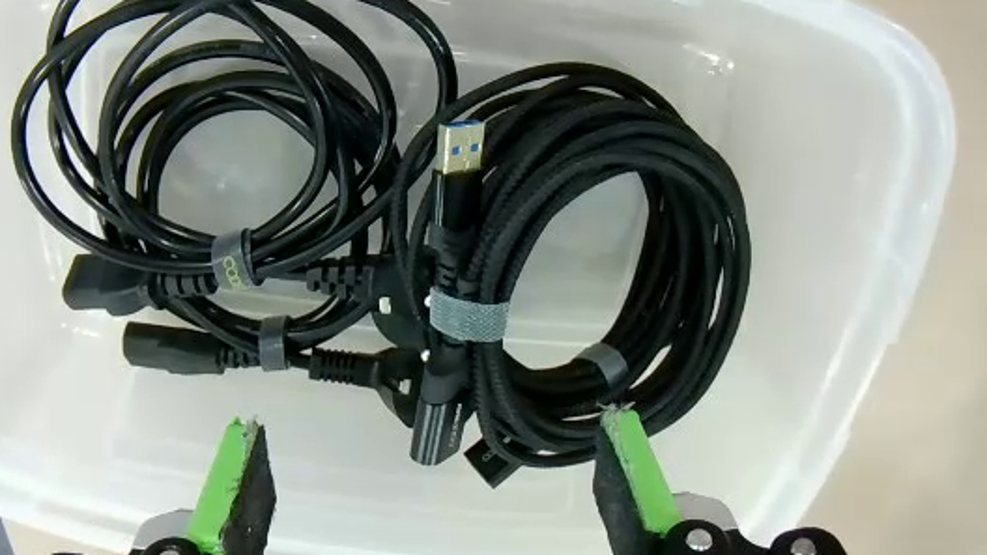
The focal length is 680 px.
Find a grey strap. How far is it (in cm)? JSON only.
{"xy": [466, 316], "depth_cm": 19.0}
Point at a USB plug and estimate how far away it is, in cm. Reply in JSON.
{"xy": [462, 159], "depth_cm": 18.6}
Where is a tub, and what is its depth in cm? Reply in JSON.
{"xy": [810, 141], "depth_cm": 19.3}
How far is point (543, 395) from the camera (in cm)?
23.3
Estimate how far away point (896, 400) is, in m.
0.319
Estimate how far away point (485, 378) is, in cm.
20.9
